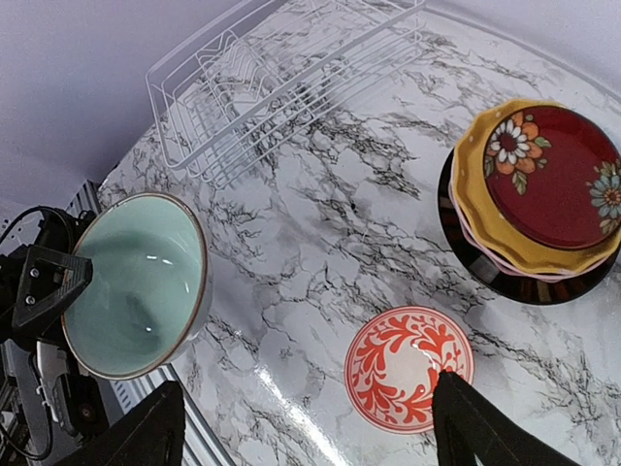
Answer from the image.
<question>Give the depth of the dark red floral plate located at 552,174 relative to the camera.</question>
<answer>Around 262 mm.</answer>
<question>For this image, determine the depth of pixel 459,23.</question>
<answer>Depth: 451 mm.</answer>
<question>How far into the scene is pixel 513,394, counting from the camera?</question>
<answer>Approximately 259 mm.</answer>
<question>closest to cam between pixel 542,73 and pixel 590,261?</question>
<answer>Pixel 590,261 is closest.</answer>
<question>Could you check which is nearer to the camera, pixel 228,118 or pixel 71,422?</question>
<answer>The nearer one is pixel 71,422.</answer>
